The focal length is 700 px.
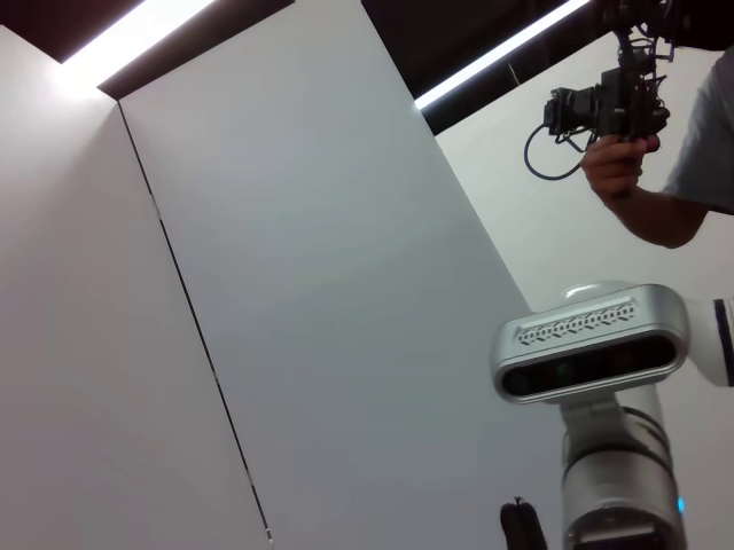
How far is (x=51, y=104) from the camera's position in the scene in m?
1.047

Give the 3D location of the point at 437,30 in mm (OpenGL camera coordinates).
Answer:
(395, 1257, -3559)

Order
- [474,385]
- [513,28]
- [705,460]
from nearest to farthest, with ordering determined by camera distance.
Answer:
[474,385] → [705,460] → [513,28]

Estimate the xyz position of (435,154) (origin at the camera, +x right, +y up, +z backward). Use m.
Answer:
(0.107, 0.176, -0.988)

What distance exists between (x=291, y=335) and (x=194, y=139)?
39.0 cm

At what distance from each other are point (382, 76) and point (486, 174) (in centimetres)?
106.5

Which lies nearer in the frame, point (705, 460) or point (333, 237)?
point (333, 237)

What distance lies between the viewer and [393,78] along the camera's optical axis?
1.047 metres

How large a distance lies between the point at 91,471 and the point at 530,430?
503 millimetres

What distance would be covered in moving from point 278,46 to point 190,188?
10.69 inches

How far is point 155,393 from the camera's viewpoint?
917 mm

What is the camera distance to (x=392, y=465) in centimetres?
90.0

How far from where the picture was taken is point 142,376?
912 mm

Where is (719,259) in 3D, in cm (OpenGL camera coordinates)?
(89.3, 4.6, -175.0)

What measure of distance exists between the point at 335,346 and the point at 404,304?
4.54 inches

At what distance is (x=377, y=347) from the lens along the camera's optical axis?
949 mm

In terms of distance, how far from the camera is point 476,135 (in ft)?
6.968

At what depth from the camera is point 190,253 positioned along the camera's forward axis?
3.639ft

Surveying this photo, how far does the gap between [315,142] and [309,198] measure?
9.0 centimetres

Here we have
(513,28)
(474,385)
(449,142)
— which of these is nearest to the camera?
(474,385)

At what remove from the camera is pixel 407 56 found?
370.4 centimetres

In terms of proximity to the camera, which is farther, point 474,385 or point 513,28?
point 513,28

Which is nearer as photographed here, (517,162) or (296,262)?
(296,262)
